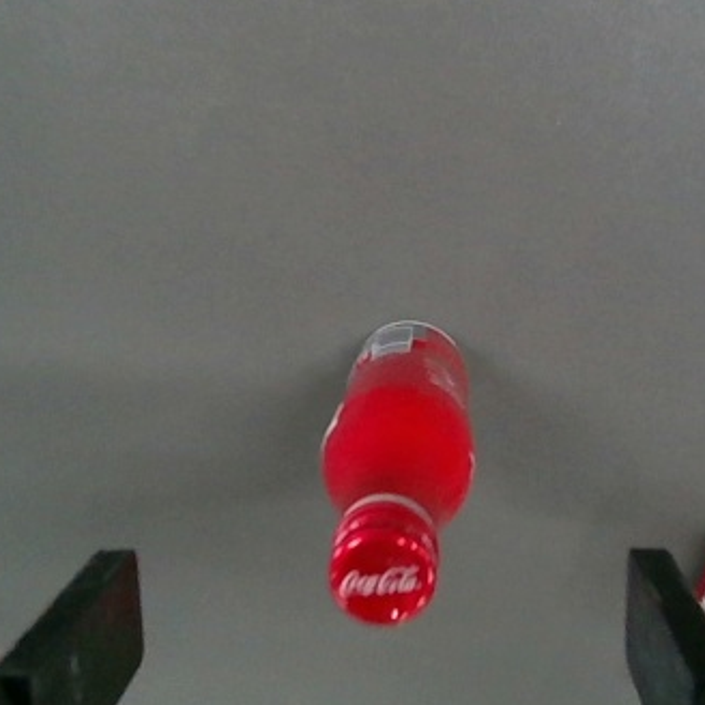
Hey, how wide's the bottle cap @ (385, 553)? No need to be exact. Don't use digits. Answer: Three centimetres.
What's the z-distance of the bottle cap @ (385, 553) from the camera? No need to be exact. Don't use digits. Answer: Twenty-two centimetres.
